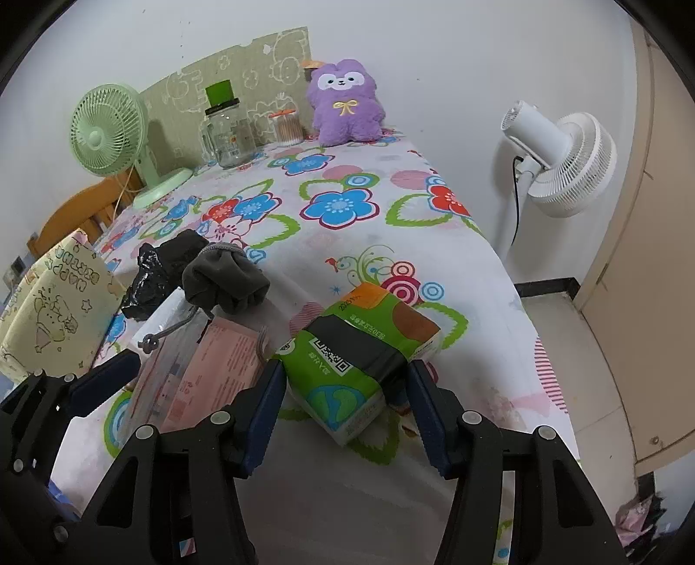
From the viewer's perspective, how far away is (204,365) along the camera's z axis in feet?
0.44

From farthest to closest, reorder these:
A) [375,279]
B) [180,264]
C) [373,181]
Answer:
[373,181] → [180,264] → [375,279]

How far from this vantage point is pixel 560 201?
38.9 cm

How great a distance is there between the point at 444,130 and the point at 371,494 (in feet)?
2.31

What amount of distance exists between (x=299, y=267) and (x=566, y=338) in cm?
117.1

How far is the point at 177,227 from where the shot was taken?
315 millimetres

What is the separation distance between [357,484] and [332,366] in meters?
0.06

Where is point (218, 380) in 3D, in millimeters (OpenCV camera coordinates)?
(-70, 46, 131)

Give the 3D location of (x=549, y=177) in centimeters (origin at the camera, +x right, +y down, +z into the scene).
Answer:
(44.4, -26.3, 41.2)

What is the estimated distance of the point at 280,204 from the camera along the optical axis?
291 mm

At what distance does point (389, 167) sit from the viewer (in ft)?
1.08

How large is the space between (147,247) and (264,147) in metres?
0.46

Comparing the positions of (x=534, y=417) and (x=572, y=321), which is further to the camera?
(x=572, y=321)

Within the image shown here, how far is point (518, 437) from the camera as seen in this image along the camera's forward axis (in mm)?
64

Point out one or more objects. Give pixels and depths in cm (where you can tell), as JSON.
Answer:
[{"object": "floor", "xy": [577, 360]}, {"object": "green tissue pack", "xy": [360, 365], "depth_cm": 11.2}, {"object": "floral tablecloth", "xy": [369, 243], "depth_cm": 21.5}]

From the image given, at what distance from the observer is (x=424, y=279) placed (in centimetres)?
17.9

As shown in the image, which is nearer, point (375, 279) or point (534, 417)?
point (534, 417)

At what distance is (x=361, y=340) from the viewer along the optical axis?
122 millimetres
